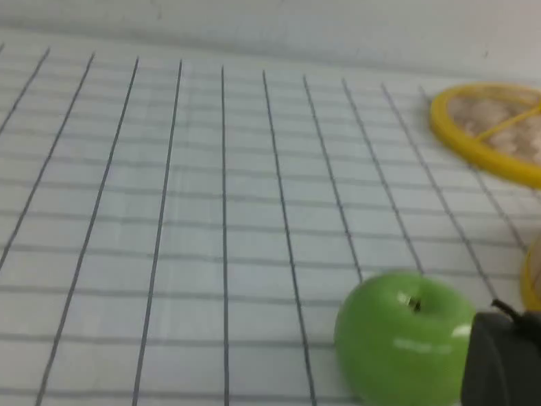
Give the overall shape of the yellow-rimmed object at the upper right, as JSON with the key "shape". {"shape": "round"}
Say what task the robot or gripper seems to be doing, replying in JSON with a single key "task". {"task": "reaching for or picking up the green apple"}
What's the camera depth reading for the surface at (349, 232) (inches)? 18.8
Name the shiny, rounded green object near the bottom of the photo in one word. apple
